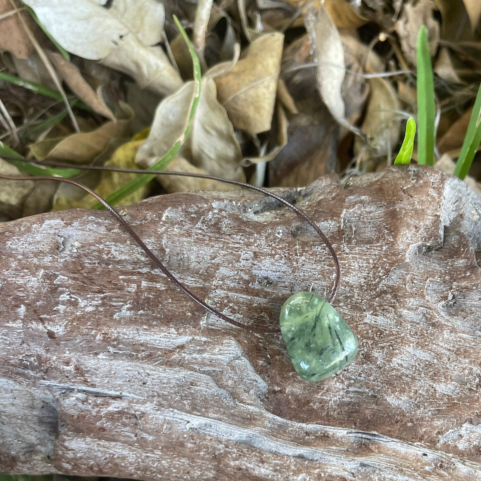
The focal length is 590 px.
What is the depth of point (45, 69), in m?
0.193
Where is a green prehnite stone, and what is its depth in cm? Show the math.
Location: (316, 337)
Edge pixels: (294, 294), (335, 372)
Apparent span = √((335 − 294)² + (372 − 294)²) = 88 px
Real span ≈ 2.2 cm
Depth = focal length × real span / apparent span = 590 × 2.2 / 88 = 14.8 cm
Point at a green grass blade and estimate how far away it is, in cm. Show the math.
Location: (175, 146)
Edge pixels: (114, 204), (198, 59)
Apparent span = √((198 − 114)² + (204 − 59)²) = 168 px
Real span ≈ 5.2 cm
Depth = focal length × real span / apparent span = 590 × 5.2 / 168 = 18.3 cm
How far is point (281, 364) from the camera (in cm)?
15.3
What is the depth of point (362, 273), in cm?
15.8
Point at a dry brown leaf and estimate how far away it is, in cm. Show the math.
Location: (328, 62)
Edge pixels: (317, 9), (346, 127)
Apparent span = √((346 − 317)² + (127 − 9)²) = 122 px
Real span ≈ 4.1 cm
Depth = focal length × real span / apparent span = 590 × 4.1 / 122 = 19.8 cm
